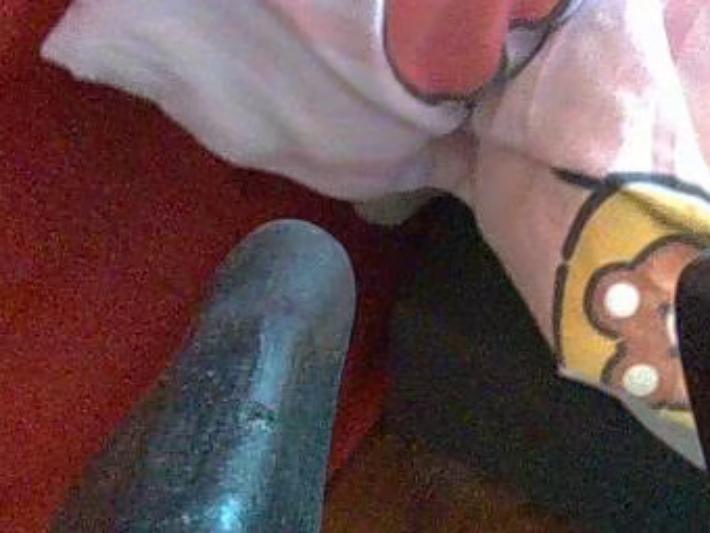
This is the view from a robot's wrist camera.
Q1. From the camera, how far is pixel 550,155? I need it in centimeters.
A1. around 24.0 cm

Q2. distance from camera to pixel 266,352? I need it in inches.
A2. around 2.9 in

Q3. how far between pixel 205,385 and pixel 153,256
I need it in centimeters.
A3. around 30.1 cm

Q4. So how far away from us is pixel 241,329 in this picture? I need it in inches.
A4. around 3.0 in

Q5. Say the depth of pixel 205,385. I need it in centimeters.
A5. around 6.9 cm

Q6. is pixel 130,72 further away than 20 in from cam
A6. no

